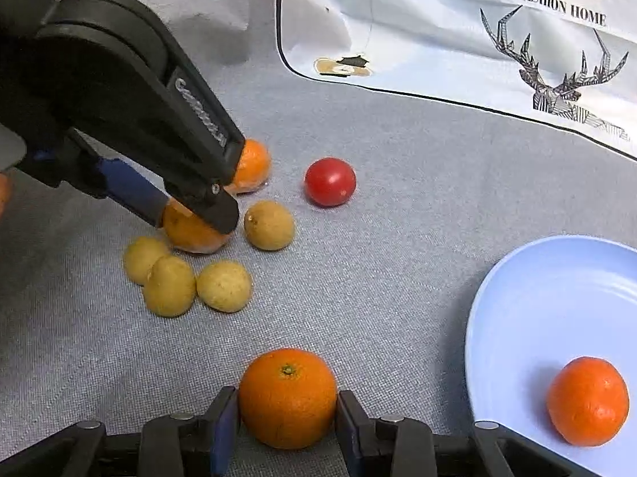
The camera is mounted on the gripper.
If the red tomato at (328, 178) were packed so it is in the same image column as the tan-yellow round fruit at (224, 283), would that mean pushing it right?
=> No.
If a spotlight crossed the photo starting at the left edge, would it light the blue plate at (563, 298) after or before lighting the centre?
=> After.
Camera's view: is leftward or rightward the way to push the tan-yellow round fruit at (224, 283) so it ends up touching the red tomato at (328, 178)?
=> Rightward.
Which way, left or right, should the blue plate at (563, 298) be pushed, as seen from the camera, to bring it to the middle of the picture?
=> Left.
